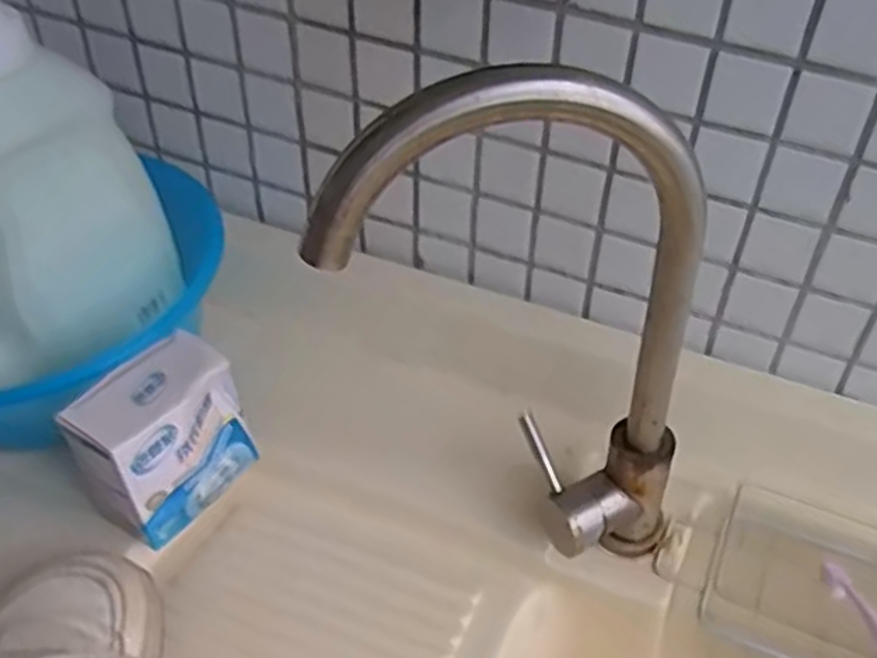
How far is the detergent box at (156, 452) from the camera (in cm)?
50.9
